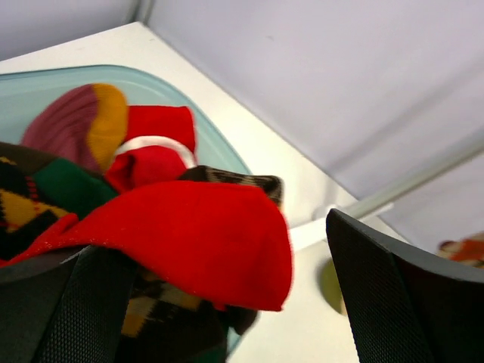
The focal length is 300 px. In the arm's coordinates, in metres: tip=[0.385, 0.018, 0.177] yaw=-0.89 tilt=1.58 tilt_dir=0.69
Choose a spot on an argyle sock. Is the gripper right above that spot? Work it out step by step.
Argyle sock: pixel (81, 128)
Where the gripper would land: (140, 310)
Error right in the image ≈ -0.091 m
Error up in the image ≈ 0.092 m
Image right, in the arm's axes = (cos(yaw), sin(yaw)) = (cos(-0.89), sin(-0.89)) = (0.629, -0.777)
Image up, in the arm's axes = (-sin(yaw), cos(yaw)) = (0.777, 0.629)
Move = error right * image right + error up * image up = -0.091 * (0.629, -0.777) + 0.092 * (0.777, 0.629) = (0.014, 0.129) m
Goal = tip + move = (0.385, 0.018) + (0.014, 0.129) = (0.399, 0.147) m
Length of the move = sqrt(0.014^2 + 0.129^2) = 0.130 m
Lined up (within 0.02 m)? 0.130 >= 0.02, so no
